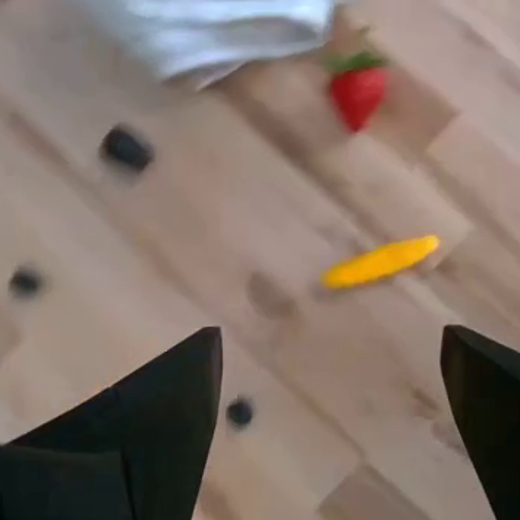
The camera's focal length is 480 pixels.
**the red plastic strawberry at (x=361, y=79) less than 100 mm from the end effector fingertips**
No

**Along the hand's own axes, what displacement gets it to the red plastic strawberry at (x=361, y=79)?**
25 mm right; 59 mm up; 172 mm forward

